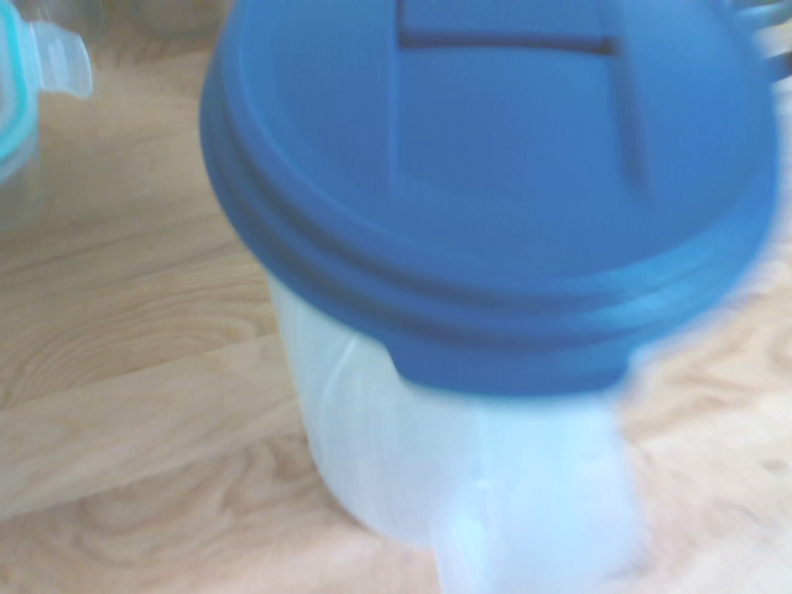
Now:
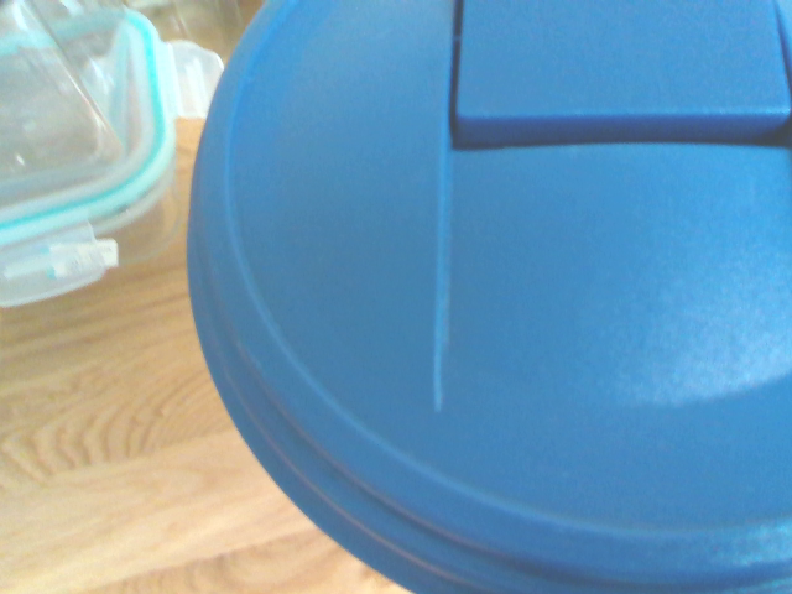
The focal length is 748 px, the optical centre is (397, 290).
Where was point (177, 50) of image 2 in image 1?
[39, 30]
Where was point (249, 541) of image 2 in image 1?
[111, 483]
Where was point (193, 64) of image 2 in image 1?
[55, 44]
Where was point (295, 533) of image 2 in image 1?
[155, 476]
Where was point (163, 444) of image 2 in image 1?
[26, 400]
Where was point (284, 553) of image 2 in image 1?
[144, 492]
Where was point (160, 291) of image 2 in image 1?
[23, 259]
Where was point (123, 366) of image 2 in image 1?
out of view
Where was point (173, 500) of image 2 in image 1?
[36, 450]
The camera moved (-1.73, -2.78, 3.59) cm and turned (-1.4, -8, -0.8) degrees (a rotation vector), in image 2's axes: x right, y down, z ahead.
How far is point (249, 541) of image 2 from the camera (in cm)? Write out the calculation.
In image 1: (111, 483)
Lens distortion: small
With the camera's turn undone = (111, 483) rotated by (1.4, 8, 0.8) degrees = (224, 453)
Shift in y = 453 - 541 = -88 px
Pixels from centre = 453 - 290 = 163 px
Depth = (focal length * move down - pixels from centre * move ahead) / shift = (748 * (-2.78) - 163 * 3.59) / (-88) = (-2079.44 - 585.17) / (-88) = -2664.61 / (-88) = 30.3 cm
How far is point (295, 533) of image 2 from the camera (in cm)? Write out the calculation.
In image 1: (155, 476)
Lens distortion: small
With the camera's turn undone = (155, 476) rotated by (1.4, 8, 0.8) degrees = (265, 448)
Shift in y = 448 - 533 = -85 px
Pixels from centre = 448 - 290 = 158 px
Depth = (focal length * move down - pixels from centre * move ahead) / shift = (748 * (-2.78) - 158 * 3.59) / (-85) = (-2079.44 - 567.22) / (-85) = -2646.66 / (-85) = 31.1 cm
